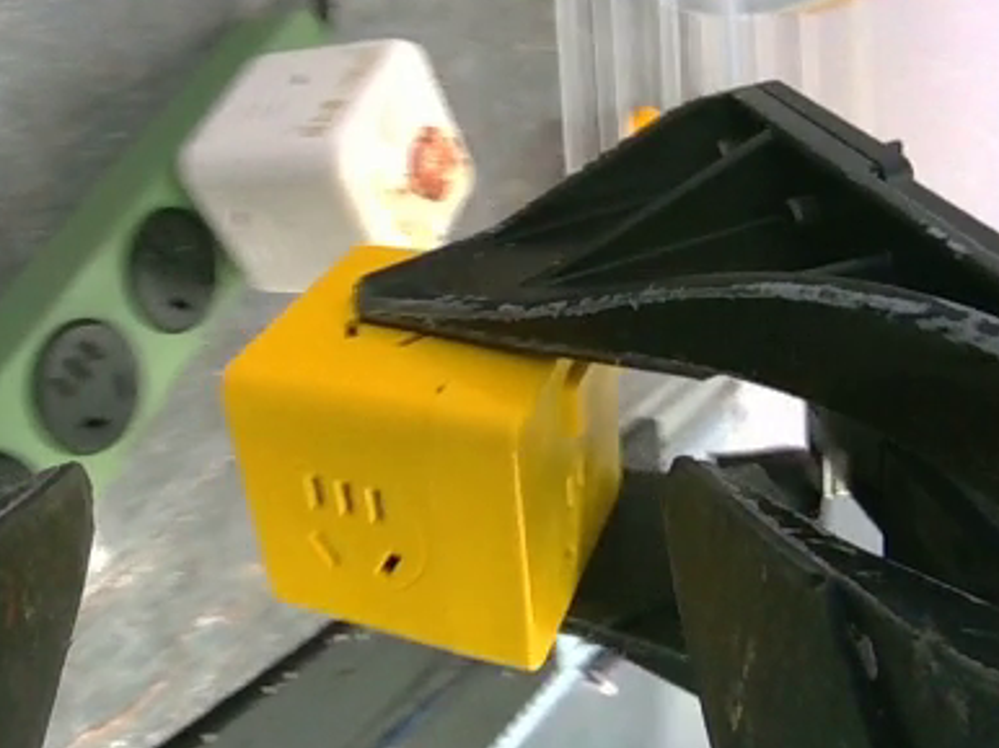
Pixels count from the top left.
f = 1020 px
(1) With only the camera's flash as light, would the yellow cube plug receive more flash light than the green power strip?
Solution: Yes
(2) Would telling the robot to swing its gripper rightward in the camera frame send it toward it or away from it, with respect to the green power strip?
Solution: Away from it
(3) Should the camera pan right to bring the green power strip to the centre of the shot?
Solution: No
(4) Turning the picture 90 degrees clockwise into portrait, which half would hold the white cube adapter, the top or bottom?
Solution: Top
